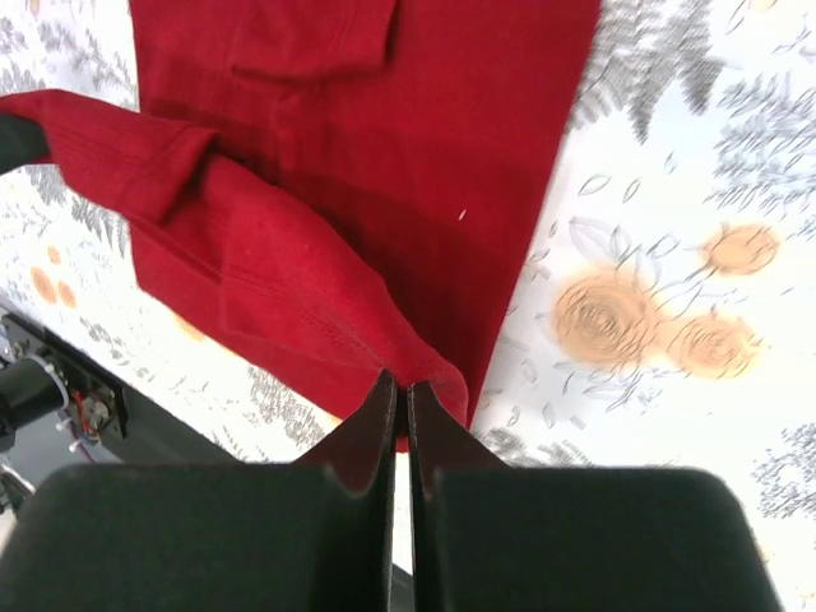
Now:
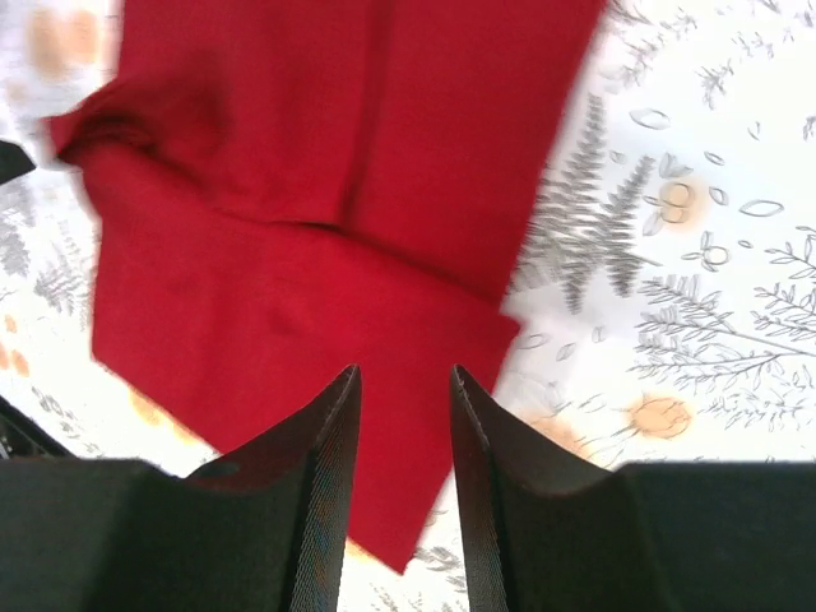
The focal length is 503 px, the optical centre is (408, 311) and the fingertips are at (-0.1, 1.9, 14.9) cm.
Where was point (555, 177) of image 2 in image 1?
out of view
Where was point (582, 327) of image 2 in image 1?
[650, 157]
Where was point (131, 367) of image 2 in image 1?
[175, 297]
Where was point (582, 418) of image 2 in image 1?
[651, 265]
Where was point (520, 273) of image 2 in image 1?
[581, 105]
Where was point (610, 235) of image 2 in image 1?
[682, 41]
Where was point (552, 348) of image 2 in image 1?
[617, 189]
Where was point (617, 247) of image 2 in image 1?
[691, 55]
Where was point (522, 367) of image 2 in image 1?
[582, 216]
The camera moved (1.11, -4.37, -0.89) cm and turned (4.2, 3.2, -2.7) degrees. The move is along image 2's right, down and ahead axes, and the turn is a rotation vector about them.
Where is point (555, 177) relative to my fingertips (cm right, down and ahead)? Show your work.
Match in image 1: out of view, so can't triangulate
Depth by eye ≈ 18.3 cm
Right of the camera = (x − centre x) × depth ÷ focal length = (555 − 408) × 18.3 ÷ 503 = 5.3 cm
Down from the camera = (y − centre y) × depth ÷ focal length = (177 − 311) × 18.3 ÷ 503 = -4.9 cm
From the fingertips = (right, down, depth) − fingertips = (5.3, -4.9, 18.3) − (-0.1, 1.9, 14.9) = (5.4, -6.8, 3.4) cm
Would closing now pinch that exact spot? no
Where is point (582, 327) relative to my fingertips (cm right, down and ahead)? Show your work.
Match in image 1: (650, 157)
Lens distortion: small
Without the rotation = (650, 157) rotated by (-4.2, -3.2, 2.7) degrees = (618, 210)
Parallax in y = 210 − 327 = -117 px
Pixels from centre = 210 − 311 = -101 px
Depth = (focal length × move down − pixels from centre × move ahead) ÷ parallax = (503 × (-4.37) − (-101) × (-0.89)) ÷ (-117) = (-2198.11 − 89.89) ÷ (-117) = -2288 ÷ (-117) = 19.6 cm
Right of the camera = (x − centre x) × depth ÷ focal length = (582 − 408) × 19.6 ÷ 503 = 6.8 cm
Down from the camera = (y − centre y) × depth ÷ focal length = (327 − 311) × 19.6 ÷ 503 = 0.6 cm
From the fingertips = (right, down, depth) − fingertips = (6.8, 0.6, 19.6) − (-0.1, 1.9, 14.9) = (6.9, -1.3, 4.7) cm
Would closing now pinch that exact spot? no
